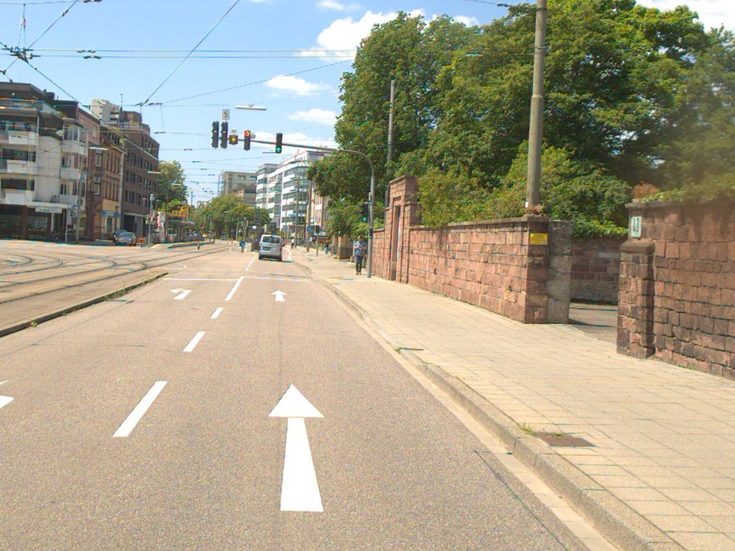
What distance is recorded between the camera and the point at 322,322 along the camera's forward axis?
18.7 metres

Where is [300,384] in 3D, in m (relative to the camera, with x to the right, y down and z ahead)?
(-0.71, 1.11, 10.42)

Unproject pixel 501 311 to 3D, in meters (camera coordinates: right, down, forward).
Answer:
(2.84, 0.73, 21.03)

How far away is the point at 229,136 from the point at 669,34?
22.0 meters

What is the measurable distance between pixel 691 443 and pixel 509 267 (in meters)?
13.2

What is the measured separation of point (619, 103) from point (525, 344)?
27.8 m

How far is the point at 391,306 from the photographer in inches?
859

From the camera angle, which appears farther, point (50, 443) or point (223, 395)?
point (223, 395)

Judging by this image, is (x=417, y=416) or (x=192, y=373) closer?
(x=417, y=416)

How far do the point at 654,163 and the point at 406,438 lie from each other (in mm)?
36932

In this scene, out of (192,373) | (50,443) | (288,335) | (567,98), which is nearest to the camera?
(50,443)

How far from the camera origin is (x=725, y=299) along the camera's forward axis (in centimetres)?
1167

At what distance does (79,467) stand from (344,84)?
51385mm

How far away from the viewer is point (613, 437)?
24.8 ft

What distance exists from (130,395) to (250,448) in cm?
268

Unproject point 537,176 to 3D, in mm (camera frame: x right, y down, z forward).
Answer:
(4118, -2291, 24012)

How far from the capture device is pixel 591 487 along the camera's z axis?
577cm

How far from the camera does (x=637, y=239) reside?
14.2 metres

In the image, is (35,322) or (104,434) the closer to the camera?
(104,434)

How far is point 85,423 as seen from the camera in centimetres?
793

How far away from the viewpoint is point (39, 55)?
23533 millimetres

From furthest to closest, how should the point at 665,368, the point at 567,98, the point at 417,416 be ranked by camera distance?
the point at 567,98
the point at 665,368
the point at 417,416

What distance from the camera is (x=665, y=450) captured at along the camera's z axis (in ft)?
23.1
